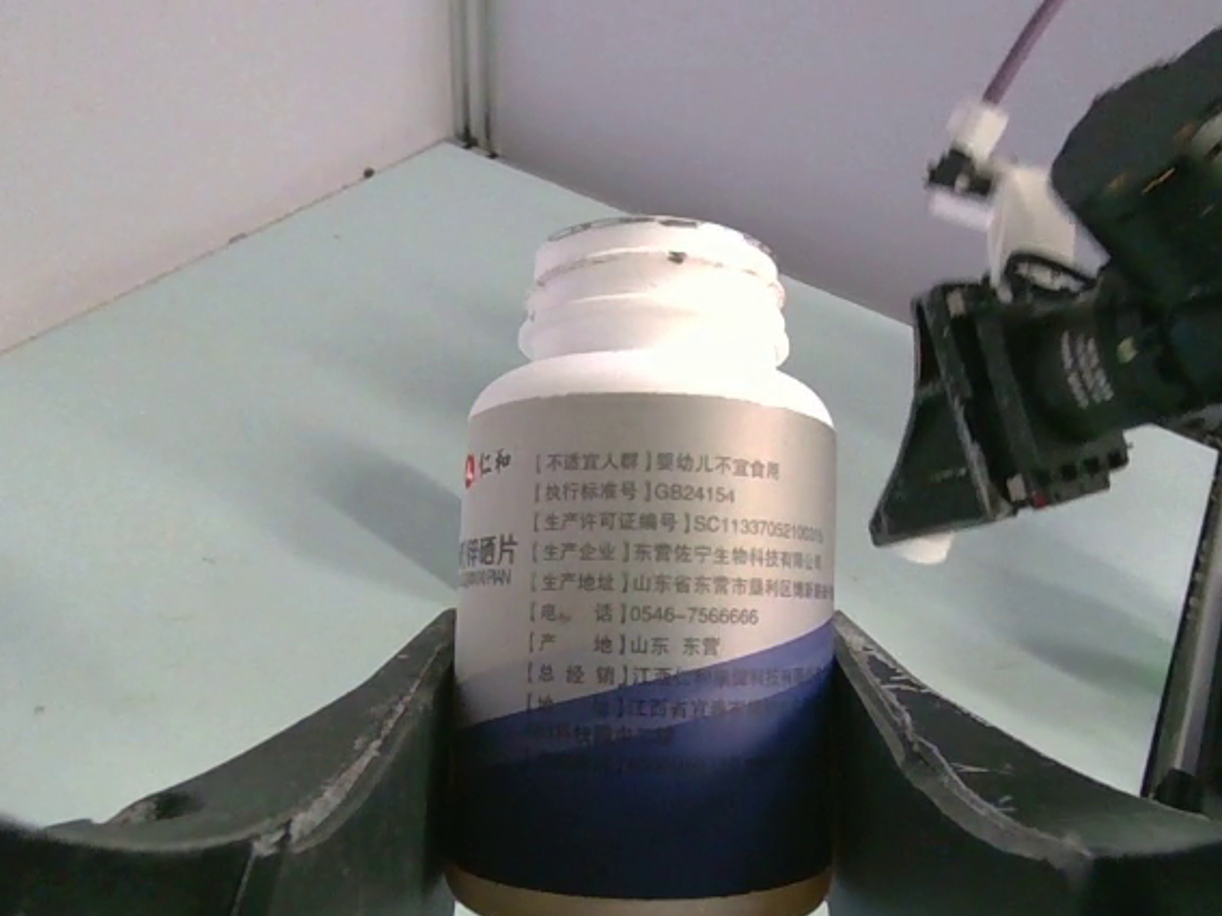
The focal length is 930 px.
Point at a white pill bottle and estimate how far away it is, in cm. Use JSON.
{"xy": [634, 798], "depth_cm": 10.1}
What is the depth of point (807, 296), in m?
0.740
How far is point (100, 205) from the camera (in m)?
0.622
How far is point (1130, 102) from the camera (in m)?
0.288
